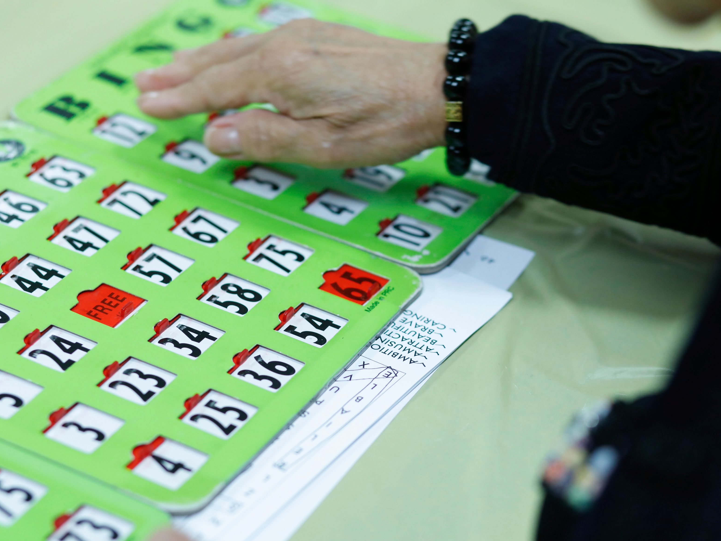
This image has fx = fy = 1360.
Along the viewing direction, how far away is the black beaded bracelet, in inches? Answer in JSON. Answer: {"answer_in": 25.7}
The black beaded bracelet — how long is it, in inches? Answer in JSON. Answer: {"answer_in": 3.0}
